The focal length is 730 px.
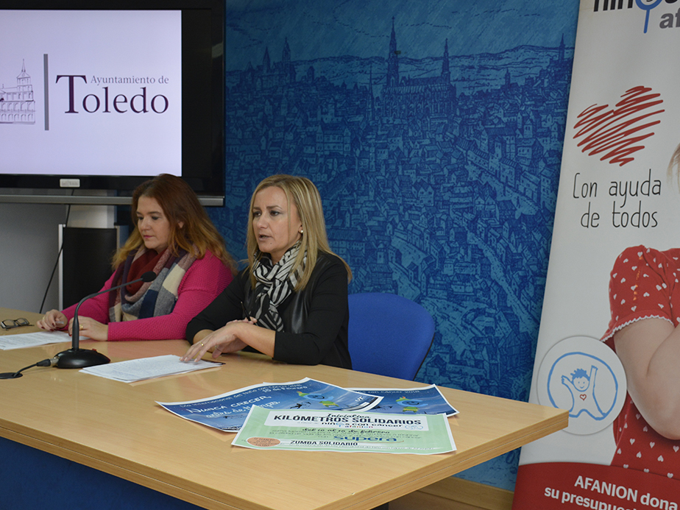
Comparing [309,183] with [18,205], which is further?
[18,205]

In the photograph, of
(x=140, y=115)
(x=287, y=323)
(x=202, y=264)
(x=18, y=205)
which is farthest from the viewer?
(x=18, y=205)

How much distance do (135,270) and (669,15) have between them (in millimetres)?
2139

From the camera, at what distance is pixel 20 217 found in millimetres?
4162

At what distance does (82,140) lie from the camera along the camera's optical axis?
133 inches

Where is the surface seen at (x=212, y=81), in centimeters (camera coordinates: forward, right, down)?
(327, -57, -77)

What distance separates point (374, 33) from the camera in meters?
3.34

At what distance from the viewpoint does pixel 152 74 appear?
331 centimetres

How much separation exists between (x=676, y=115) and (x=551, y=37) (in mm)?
596

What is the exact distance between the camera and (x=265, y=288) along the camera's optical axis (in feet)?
7.48

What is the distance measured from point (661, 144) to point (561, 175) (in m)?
0.37

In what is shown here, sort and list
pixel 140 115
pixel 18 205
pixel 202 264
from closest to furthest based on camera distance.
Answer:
pixel 202 264 → pixel 140 115 → pixel 18 205

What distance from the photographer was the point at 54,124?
338 centimetres

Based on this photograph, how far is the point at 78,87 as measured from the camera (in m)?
3.35

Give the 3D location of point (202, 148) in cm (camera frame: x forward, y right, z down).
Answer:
(332, -62, -48)

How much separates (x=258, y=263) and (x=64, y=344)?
2.09 ft

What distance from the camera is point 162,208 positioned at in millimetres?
2749

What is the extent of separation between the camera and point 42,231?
14.0 feet

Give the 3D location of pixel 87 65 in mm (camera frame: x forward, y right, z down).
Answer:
(3331, -1144, -856)

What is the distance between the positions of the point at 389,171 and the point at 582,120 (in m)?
0.92

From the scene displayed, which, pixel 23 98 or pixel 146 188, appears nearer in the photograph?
pixel 146 188

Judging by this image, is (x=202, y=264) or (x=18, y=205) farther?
(x=18, y=205)

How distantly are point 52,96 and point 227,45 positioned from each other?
0.97m
